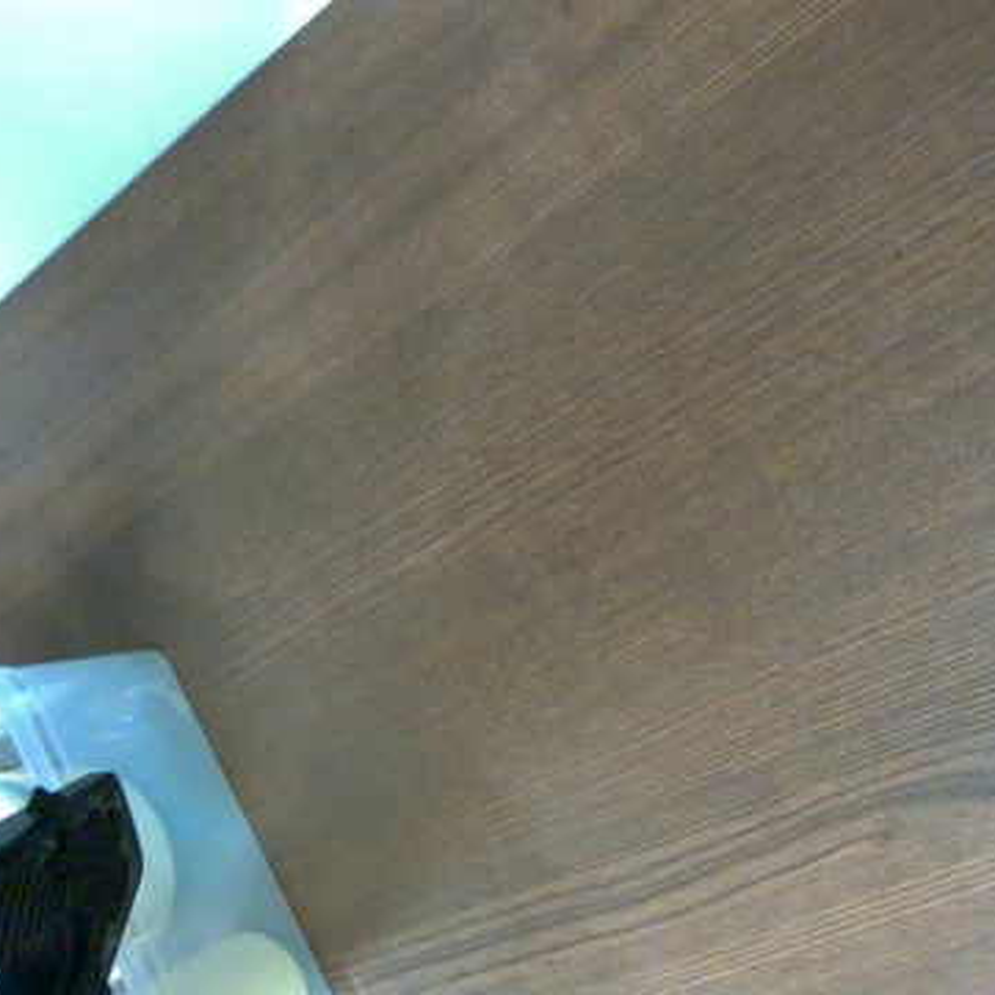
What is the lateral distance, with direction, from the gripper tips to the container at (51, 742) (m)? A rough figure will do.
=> left 0.21 m
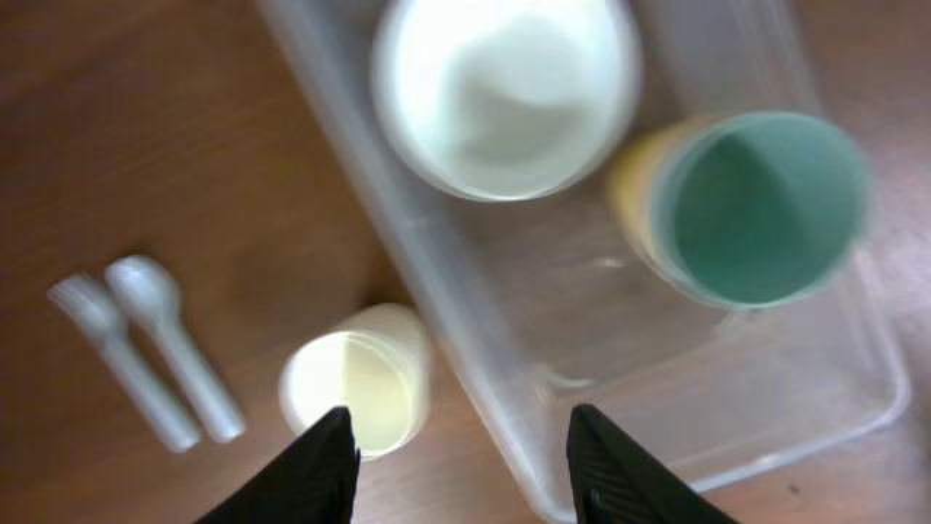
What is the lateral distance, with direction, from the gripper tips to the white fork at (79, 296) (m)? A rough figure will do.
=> left 0.30 m
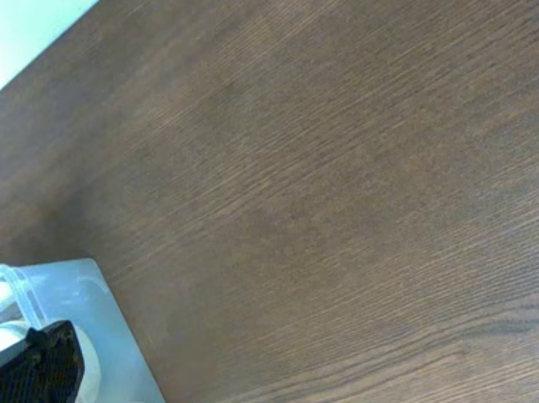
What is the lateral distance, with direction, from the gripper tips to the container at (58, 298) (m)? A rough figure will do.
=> left 0.21 m
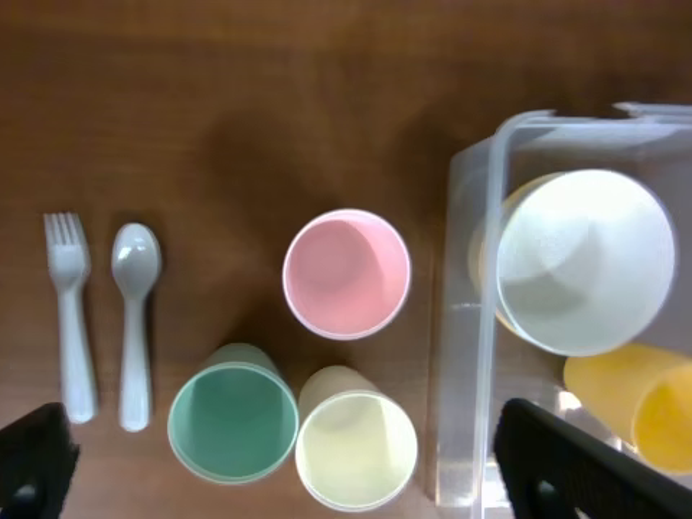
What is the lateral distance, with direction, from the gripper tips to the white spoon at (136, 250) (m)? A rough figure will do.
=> left 0.11 m
